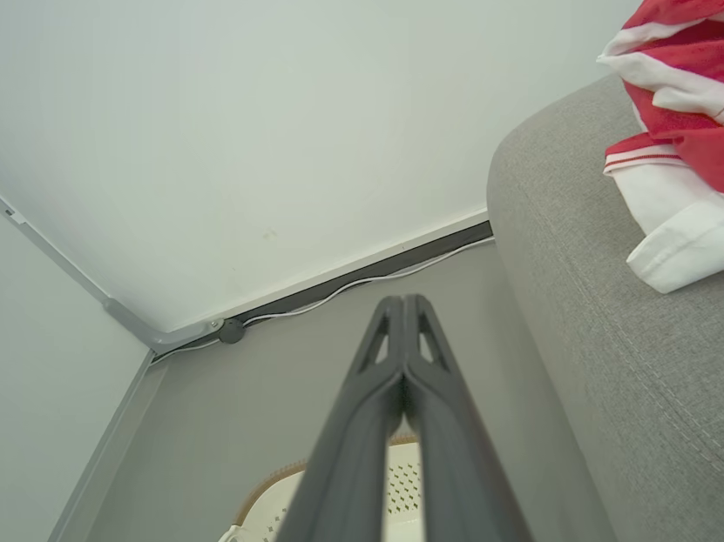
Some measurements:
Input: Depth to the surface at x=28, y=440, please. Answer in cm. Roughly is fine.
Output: 77 cm or so.
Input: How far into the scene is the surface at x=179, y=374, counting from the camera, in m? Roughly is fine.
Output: Estimated at 1.07 m.
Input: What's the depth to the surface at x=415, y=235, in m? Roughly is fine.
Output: I'd estimate 0.90 m.
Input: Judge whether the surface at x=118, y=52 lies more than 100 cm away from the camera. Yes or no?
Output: No
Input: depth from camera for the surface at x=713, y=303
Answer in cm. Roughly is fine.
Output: It's about 21 cm away.
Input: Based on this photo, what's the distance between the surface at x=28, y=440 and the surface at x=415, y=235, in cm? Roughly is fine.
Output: Approximately 81 cm.
